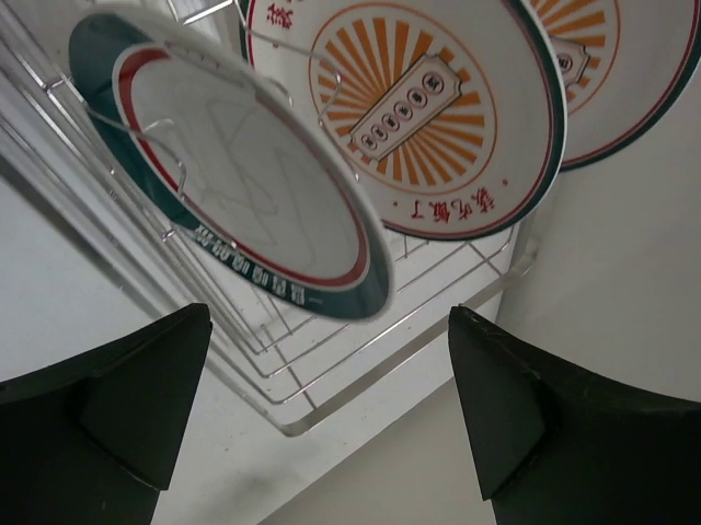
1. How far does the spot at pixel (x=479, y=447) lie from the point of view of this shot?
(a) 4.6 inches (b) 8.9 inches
a
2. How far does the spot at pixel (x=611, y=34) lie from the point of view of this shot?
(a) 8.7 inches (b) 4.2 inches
a
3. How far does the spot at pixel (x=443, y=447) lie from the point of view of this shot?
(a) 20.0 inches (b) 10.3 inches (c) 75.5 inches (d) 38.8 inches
d
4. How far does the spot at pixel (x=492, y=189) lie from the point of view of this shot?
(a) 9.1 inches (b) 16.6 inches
a
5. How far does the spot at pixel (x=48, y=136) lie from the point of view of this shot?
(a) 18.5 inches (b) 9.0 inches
b
